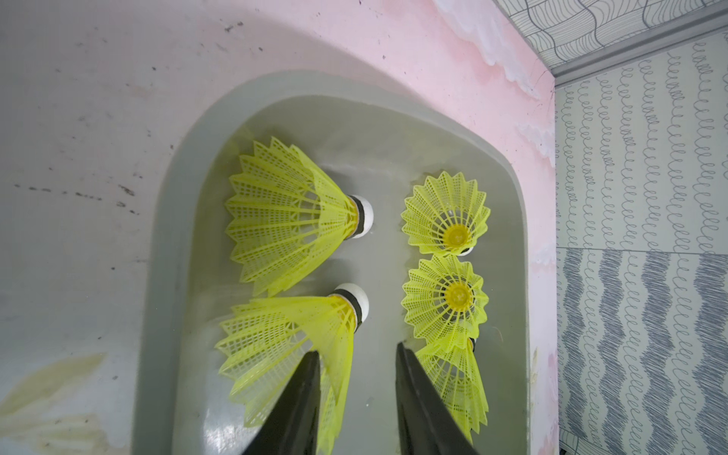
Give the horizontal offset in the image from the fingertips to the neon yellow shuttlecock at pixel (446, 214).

In the left-right direction, the neon yellow shuttlecock at pixel (446, 214) is displaced from the claw by 71 mm right.

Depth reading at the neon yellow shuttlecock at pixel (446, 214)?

From the look of it, the neon yellow shuttlecock at pixel (446, 214) is 206 mm from the camera.

